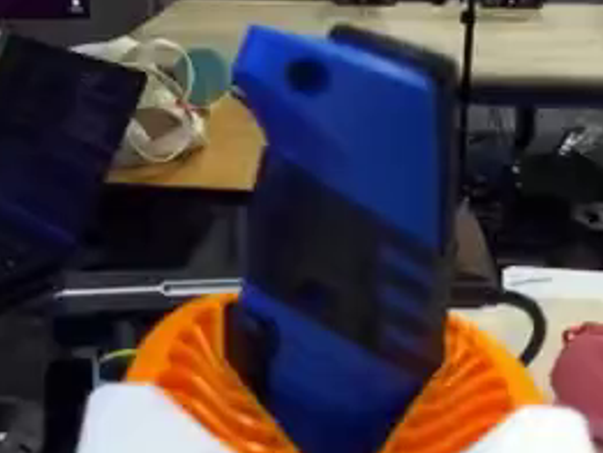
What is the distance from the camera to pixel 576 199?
2.606 m

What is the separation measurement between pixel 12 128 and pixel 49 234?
16.7 centimetres

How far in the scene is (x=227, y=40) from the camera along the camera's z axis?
7.035 feet

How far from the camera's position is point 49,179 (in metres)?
0.933

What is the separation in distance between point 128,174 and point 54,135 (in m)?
0.359

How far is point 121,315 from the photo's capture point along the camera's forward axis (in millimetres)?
259

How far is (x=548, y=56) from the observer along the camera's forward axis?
2245mm

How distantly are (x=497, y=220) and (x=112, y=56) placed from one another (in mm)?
1521

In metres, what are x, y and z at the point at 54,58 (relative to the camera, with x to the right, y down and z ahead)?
(-0.284, -0.192, 0.986)

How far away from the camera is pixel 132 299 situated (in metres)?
0.259

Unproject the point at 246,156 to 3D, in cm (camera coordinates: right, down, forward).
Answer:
(-8.9, -11.4, 137.7)

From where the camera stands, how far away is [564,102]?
209.6cm

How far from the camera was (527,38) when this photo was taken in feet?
8.007

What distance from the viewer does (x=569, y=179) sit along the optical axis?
265.7 cm

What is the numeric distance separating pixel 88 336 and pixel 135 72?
2.245 feet

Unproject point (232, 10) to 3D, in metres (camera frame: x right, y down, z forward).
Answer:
(-0.201, -0.630, 2.495)
